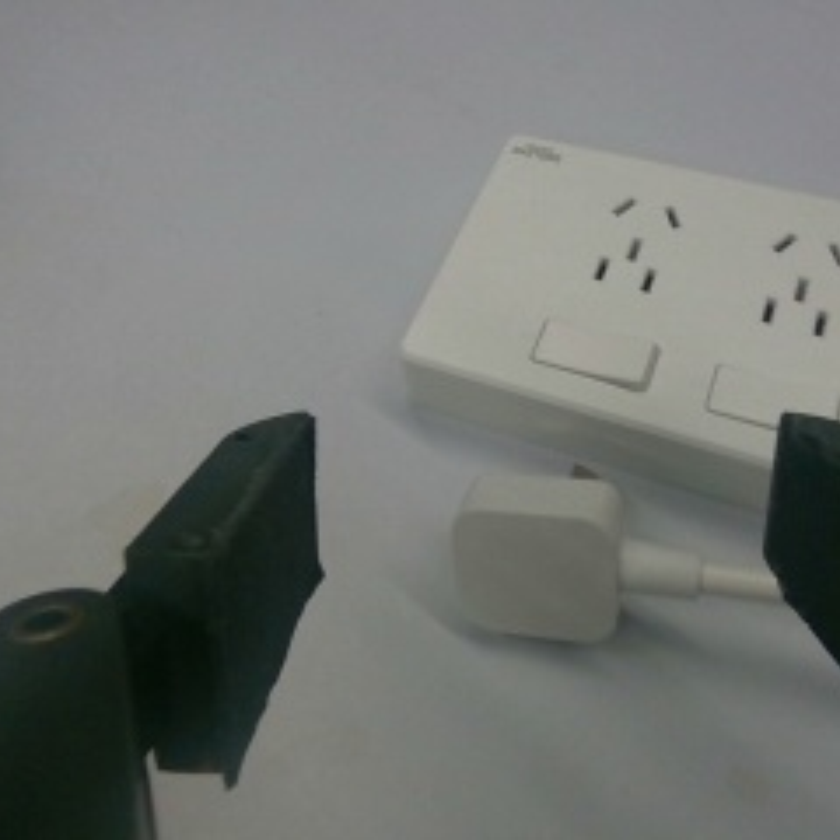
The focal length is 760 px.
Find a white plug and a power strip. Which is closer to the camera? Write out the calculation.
White plug: at (551, 561), depth ≈ 16.3 cm
Power strip: at (663, 306), depth ≈ 19.8 cm
Compare the depths: 16.3 < 19.8
Closer to the camera: white plug
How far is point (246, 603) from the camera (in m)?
0.08
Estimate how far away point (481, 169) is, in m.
0.26
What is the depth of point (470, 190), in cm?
25.6
